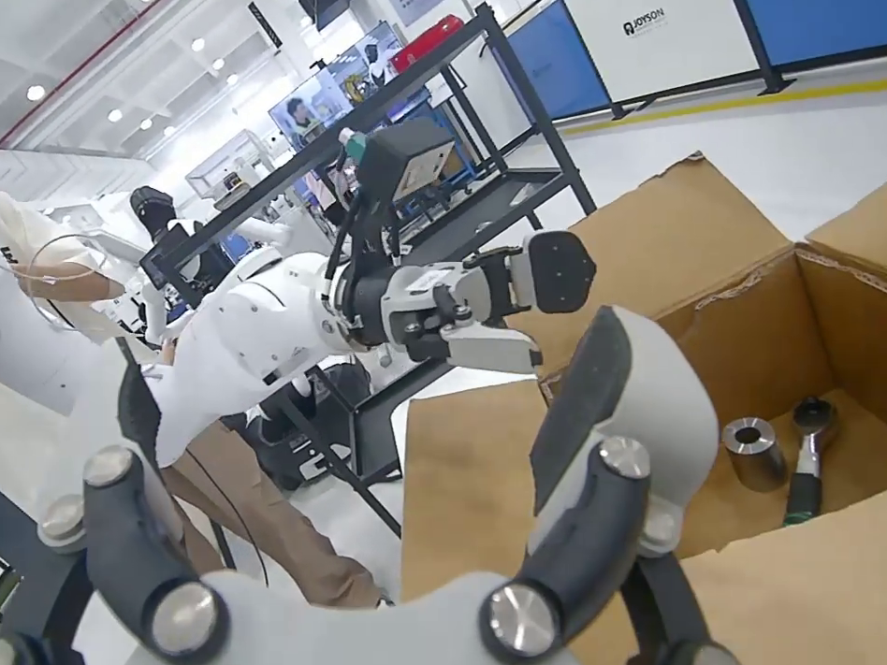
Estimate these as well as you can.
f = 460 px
the short metal cylinder real width = 38mm.
the short metal cylinder end-to-end length = 62mm.
line length the short metal cylinder at (x=753, y=453) to the wrench at (x=809, y=462) = 45mm.
the wrench range from camera = 344mm.
